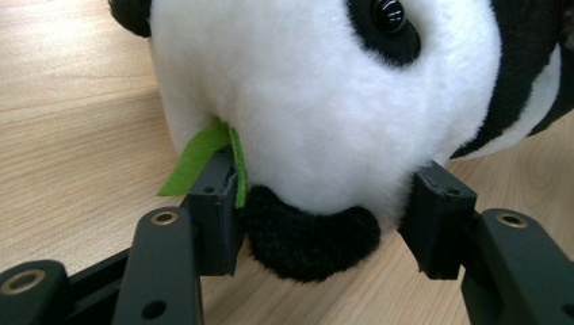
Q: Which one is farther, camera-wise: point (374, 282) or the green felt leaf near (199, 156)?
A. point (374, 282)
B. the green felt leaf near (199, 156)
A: A. point (374, 282)
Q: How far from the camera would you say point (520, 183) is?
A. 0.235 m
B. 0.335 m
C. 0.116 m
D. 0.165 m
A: A. 0.235 m
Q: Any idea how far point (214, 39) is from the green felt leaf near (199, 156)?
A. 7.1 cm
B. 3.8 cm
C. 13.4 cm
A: B. 3.8 cm
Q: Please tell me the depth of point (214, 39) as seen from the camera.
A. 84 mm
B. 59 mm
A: A. 84 mm
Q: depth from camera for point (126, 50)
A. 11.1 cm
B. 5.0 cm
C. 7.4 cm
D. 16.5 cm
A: D. 16.5 cm
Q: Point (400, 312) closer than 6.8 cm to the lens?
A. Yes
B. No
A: B. No
